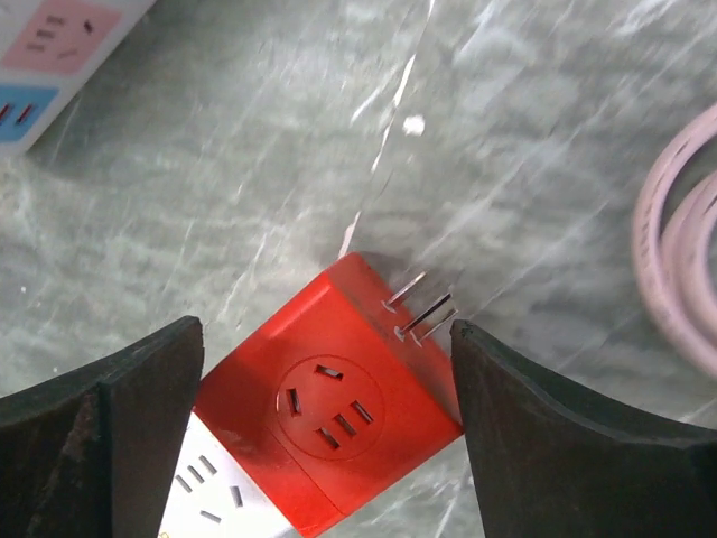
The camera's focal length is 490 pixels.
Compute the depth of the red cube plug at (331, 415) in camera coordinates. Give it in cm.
13.8cm
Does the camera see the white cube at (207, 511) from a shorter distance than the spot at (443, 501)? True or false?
false
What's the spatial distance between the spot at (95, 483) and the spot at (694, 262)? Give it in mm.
166mm
